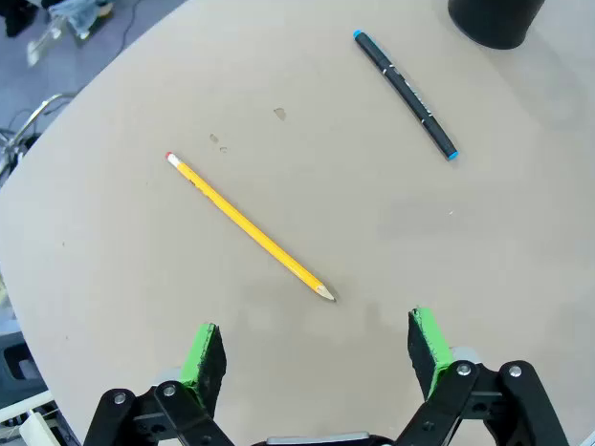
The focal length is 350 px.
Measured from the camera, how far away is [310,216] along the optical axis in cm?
25.6

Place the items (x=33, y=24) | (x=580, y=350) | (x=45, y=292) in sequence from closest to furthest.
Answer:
1. (x=580, y=350)
2. (x=45, y=292)
3. (x=33, y=24)

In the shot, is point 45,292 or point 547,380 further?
point 45,292

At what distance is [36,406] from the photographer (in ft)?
2.77

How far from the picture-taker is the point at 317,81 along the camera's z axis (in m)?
0.27

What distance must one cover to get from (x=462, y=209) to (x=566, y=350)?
0.496 ft

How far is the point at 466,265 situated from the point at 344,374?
12.0cm

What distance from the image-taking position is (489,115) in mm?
241

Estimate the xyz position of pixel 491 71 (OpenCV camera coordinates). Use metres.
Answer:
(0.165, -0.131, 0.245)

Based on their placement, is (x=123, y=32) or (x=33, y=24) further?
(x=33, y=24)

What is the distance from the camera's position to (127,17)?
1.42 metres

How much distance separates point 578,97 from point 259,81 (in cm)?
29.4

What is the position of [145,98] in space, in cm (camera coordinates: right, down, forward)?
(-14.5, -11.9, 29.6)

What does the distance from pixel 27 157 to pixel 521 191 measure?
1.671 feet

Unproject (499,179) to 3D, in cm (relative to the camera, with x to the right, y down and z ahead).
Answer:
(15.5, -3.4, 23.4)

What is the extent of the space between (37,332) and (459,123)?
45.9cm

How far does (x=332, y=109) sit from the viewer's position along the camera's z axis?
0.864ft

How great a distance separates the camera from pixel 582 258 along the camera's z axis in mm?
214

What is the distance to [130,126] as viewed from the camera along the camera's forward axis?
29.5cm

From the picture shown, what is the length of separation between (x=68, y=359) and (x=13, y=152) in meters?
1.65

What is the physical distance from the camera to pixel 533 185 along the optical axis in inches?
9.01

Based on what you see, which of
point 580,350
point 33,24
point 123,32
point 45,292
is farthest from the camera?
point 33,24

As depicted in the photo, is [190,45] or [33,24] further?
[33,24]
